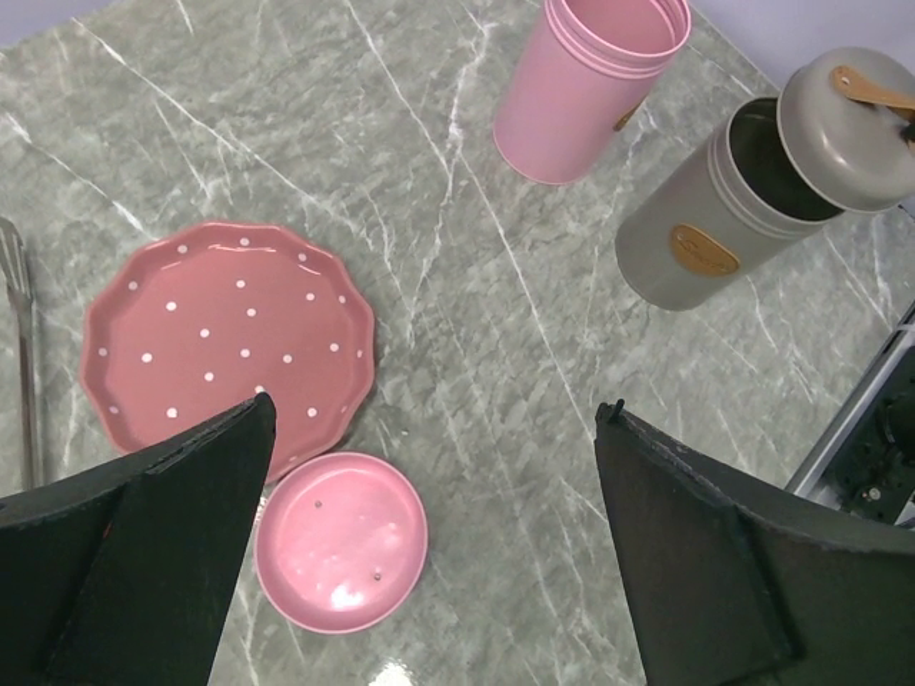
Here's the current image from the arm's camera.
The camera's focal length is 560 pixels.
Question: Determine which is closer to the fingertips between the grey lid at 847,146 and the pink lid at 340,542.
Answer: pink lid

